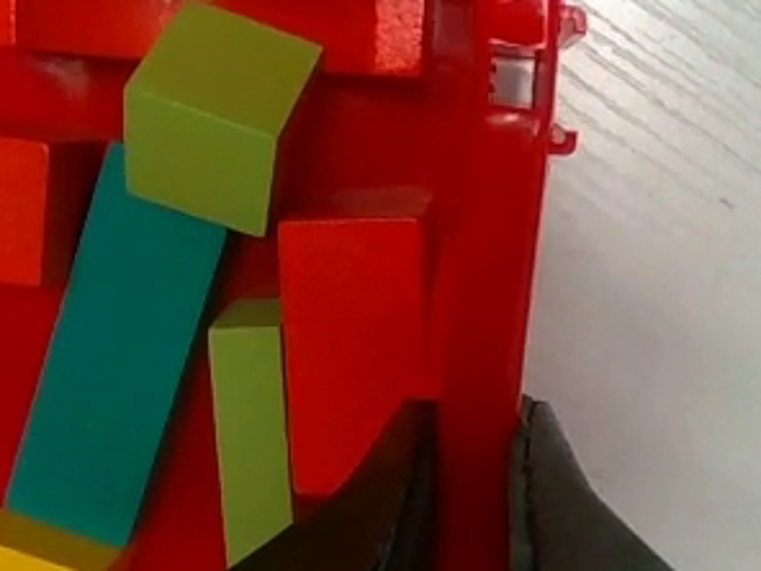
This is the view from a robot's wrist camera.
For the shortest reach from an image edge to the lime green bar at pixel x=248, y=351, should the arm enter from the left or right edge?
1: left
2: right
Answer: 1
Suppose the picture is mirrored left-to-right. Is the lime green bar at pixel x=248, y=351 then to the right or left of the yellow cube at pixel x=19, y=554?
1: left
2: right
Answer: 1
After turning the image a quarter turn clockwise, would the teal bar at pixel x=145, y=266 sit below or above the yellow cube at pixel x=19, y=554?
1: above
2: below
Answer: 2
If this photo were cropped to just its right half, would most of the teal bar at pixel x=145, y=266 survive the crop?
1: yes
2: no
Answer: 2
